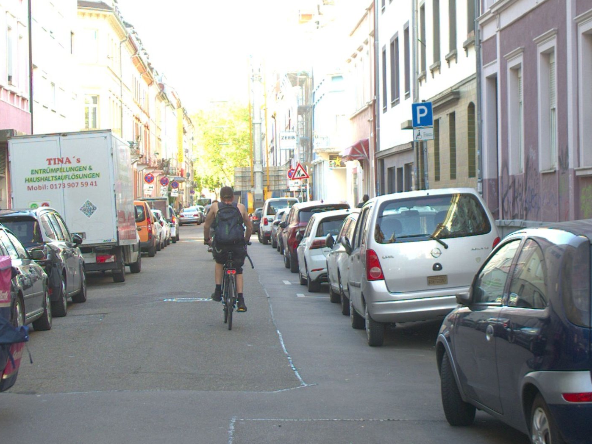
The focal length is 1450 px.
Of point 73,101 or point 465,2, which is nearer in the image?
point 465,2

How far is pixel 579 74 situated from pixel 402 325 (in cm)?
796

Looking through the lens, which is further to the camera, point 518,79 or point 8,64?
point 8,64

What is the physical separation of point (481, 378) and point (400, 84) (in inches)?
1543

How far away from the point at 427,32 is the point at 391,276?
2609 centimetres

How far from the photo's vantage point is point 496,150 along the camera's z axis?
3010cm

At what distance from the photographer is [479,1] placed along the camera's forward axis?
32.3 metres

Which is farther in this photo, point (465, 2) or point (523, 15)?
point (465, 2)

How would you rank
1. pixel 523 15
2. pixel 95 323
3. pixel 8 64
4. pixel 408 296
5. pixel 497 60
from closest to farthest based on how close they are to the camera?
pixel 408 296 → pixel 95 323 → pixel 523 15 → pixel 497 60 → pixel 8 64

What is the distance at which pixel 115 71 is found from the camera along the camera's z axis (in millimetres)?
79101

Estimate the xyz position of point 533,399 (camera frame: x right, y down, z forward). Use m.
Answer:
(1.29, 0.96, 7.94)

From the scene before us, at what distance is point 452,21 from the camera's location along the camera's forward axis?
119ft

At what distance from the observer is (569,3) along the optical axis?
23.1 m

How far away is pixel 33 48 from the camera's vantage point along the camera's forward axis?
4661 centimetres

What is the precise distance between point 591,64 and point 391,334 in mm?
7820

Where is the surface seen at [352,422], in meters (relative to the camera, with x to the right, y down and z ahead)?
(0.41, 1.44, 10.52)

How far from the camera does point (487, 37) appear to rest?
101ft

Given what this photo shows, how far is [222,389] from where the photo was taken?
12.2 meters

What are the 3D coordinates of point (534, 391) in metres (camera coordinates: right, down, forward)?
(1.24, 0.87, 7.55)

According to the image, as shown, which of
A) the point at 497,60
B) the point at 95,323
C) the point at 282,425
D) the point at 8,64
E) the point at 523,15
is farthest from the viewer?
the point at 8,64

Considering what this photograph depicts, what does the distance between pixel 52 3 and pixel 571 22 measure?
3134cm

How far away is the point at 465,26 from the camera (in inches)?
1368

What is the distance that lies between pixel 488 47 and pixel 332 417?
21.2m
